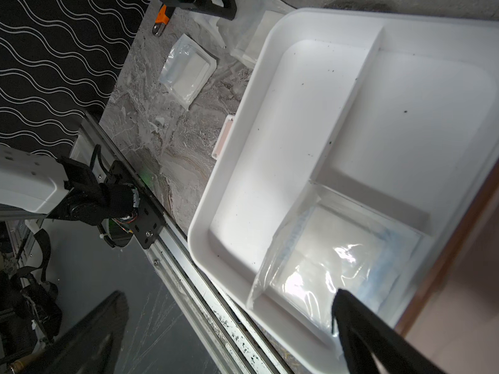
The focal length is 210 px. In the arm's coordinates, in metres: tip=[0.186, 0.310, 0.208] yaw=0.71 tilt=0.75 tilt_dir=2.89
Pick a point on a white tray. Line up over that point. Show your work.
White tray: pixel (425, 88)
Spot straight below the gripper: (286, 262)
Gap right in the image ≈ 0.098 m
Gap up in the image ≈ 0.117 m
Image right, in the arm's axes = (cos(yaw), sin(yaw)) = (cos(0.71), sin(0.71)) = (0.758, 0.652)
Image up, in the arm's axes = (-sin(yaw), cos(yaw)) = (-0.652, 0.758)
Move = gap right × image right + gap up × image up = 0.098 × (0.758, 0.652) + 0.117 × (-0.652, 0.758) = (-0.002, 0.153) m
Goal = tip + move = (0.186, 0.310) + (-0.002, 0.153) = (0.184, 0.463) m
Length of the move = √((-0.002)² + 0.153²) = 0.153 m
Lined up before the move (within 0.02 m)? 0.153 ≥ 0.02, so no
